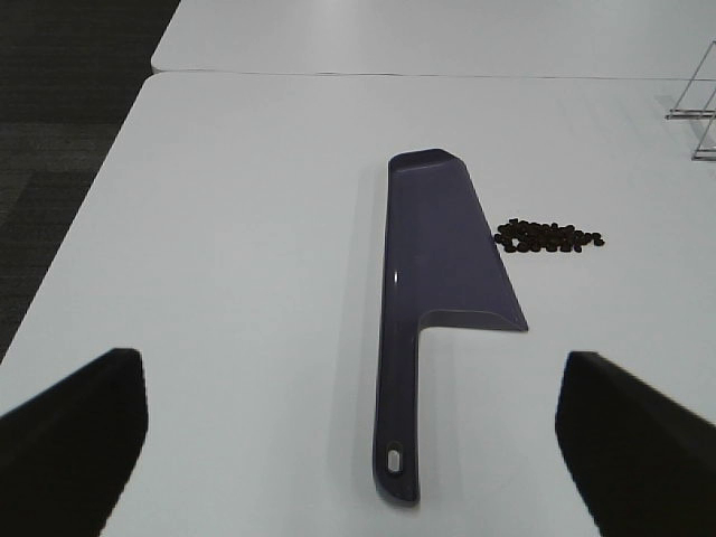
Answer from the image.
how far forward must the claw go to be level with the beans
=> Around 36.9 cm forward.
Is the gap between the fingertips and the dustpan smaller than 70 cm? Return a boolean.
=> True
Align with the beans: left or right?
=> Pretty sure it's right.
